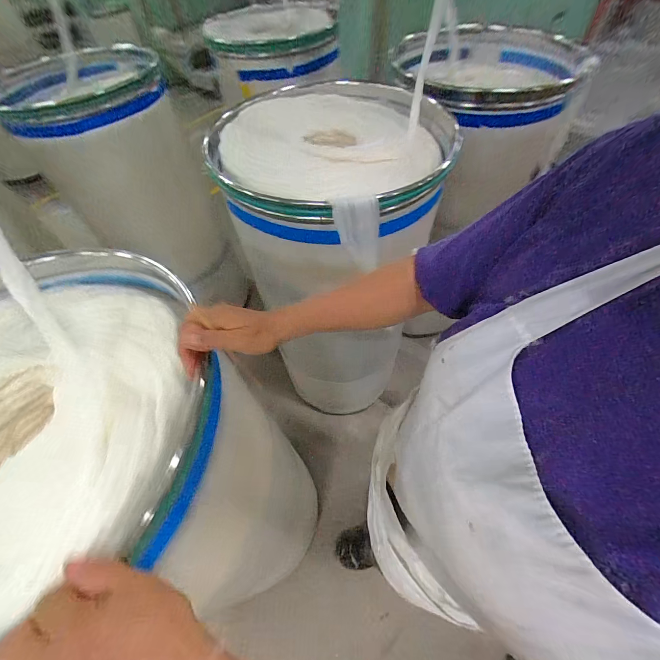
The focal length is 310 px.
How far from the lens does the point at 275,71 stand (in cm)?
115.2

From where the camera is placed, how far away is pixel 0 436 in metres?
0.428

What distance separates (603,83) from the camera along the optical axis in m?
0.838

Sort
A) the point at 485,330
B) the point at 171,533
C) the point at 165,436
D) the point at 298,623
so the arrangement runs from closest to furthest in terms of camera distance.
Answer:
1. the point at 485,330
2. the point at 171,533
3. the point at 165,436
4. the point at 298,623

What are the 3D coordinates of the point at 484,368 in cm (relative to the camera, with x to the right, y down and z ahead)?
(12.8, 3.2, 25.4)

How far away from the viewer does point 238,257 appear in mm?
1491

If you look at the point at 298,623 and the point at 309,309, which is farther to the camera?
the point at 298,623

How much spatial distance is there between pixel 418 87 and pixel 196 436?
76.4 cm

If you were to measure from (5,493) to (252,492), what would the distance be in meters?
0.837

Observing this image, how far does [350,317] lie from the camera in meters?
0.396

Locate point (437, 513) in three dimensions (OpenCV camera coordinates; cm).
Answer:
(9.6, 16.3, 27.3)

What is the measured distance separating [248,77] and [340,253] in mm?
1172

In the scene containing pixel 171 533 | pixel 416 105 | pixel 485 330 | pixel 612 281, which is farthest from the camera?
pixel 416 105

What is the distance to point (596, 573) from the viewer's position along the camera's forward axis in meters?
0.161

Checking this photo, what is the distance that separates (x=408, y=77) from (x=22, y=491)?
1188 millimetres

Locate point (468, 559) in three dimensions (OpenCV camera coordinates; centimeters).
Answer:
(10.7, 17.8, 23.7)

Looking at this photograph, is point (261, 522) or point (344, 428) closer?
point (261, 522)

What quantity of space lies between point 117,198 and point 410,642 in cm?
179.6

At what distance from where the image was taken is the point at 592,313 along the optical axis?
19.2 cm

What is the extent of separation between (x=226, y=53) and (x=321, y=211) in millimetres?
1203

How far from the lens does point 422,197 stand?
0.543m

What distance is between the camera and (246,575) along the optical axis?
3.174 feet

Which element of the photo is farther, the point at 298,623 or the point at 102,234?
the point at 102,234
